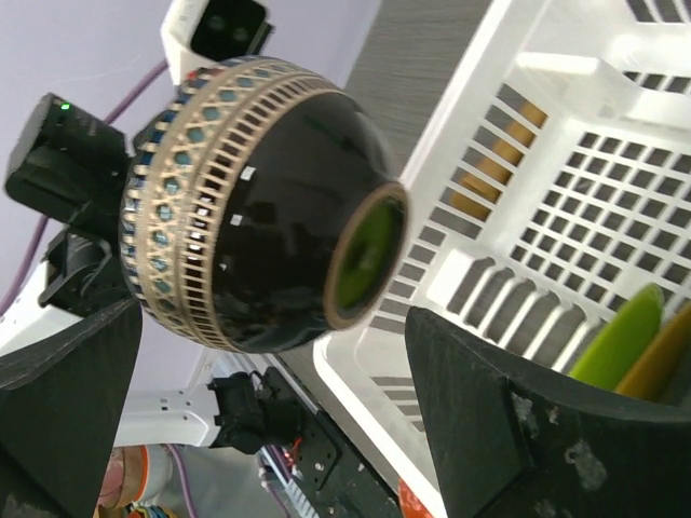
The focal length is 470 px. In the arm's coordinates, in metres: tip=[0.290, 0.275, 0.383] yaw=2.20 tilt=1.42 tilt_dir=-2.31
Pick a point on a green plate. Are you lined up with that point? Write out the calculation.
Green plate: at (621, 342)
Going straight down, the gripper lands at: (269, 313)
Offset right in the image ≈ 0.025 m
Offset up in the image ≈ 0.026 m (measured parallel to the ground, though from here the point appears below the landing spot)
Image right, in the arm's axes = (cos(yaw), sin(yaw)) = (cos(2.20), sin(2.20)) = (-0.589, 0.808)
Image up, in the arm's axes = (-sin(yaw), cos(yaw)) = (-0.808, -0.589)
Move = offset right · image right + offset up · image up = 0.025 · (-0.589, 0.808) + 0.026 · (-0.808, -0.589) = (-0.036, 0.005) m
Target = tip + move = (0.290, 0.275) + (-0.036, 0.005) = (0.254, 0.280) m
Length of the move = √((-0.036)² + 0.005²) = 0.036 m
Lined up (within 0.02 m)? 0.036 ≥ 0.02, so no
